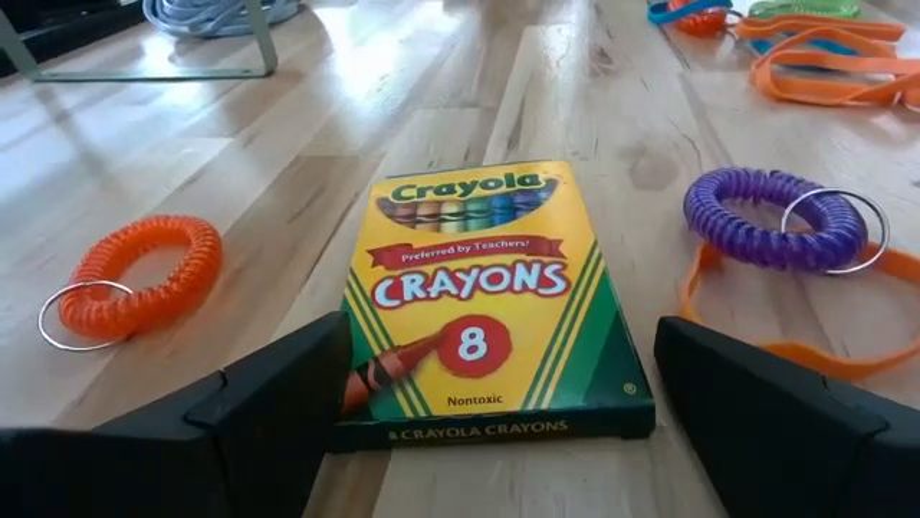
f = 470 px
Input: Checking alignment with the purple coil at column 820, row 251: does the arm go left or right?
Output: Right.
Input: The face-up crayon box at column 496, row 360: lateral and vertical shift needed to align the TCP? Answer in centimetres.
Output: Left by 0.3 cm, down by 0.0 cm.
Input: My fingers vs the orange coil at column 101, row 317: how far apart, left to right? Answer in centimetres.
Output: Left by 11.2 cm.
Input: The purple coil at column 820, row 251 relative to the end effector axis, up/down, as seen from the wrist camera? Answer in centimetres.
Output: Up by 2.1 cm.
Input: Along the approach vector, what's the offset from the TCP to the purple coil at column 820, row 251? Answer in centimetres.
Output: 0.6 cm.
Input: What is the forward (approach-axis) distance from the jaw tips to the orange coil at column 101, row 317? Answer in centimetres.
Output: 2.0 cm.
